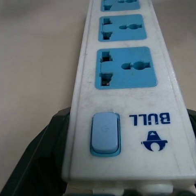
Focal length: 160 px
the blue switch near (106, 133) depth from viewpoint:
0.066 meters
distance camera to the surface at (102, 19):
0.117 meters
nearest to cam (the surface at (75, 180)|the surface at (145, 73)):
the surface at (75, 180)
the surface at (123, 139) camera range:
0.066 meters
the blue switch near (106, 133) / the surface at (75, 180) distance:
0.021 meters
